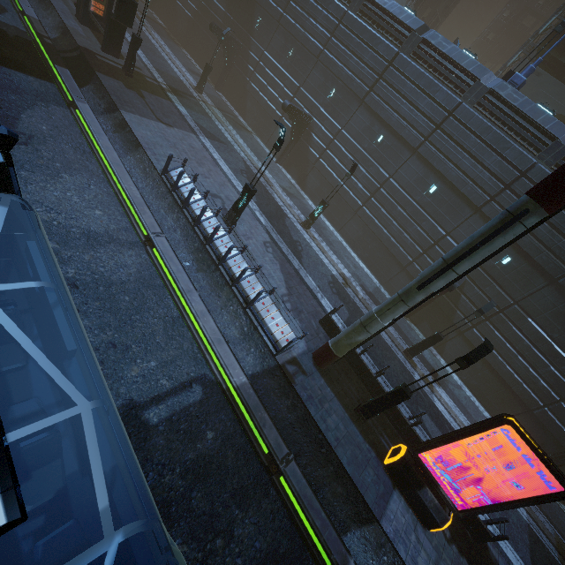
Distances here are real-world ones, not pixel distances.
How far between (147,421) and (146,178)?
11.7m

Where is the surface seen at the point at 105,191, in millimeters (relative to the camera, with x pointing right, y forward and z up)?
(-8131, 12977, 4197)

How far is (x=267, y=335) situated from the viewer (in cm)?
1150

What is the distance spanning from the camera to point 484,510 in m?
9.22

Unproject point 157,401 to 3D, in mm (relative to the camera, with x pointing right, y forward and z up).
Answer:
(-3842, 8688, -3651)

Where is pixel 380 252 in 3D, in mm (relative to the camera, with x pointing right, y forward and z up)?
(7949, 22812, 2459)

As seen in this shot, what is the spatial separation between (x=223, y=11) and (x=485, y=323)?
3796cm

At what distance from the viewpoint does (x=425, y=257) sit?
2067cm

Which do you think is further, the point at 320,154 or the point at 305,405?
the point at 320,154

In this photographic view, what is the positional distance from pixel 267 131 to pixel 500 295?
79.9 feet

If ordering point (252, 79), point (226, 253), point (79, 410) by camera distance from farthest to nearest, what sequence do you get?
point (252, 79)
point (226, 253)
point (79, 410)

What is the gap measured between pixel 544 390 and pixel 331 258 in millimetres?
15578

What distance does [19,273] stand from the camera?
5.02 metres

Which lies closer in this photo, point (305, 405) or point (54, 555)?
point (54, 555)

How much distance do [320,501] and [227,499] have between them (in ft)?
9.76

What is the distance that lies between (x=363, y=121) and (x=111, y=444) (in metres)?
25.3

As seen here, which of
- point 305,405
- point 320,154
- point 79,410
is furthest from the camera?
point 320,154

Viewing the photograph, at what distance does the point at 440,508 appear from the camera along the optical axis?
9.99m

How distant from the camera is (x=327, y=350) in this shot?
38.6 ft

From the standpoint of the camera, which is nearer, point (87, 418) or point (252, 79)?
point (87, 418)

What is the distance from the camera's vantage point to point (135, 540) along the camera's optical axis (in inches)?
135

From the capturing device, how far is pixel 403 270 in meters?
21.9

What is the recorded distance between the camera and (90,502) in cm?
387
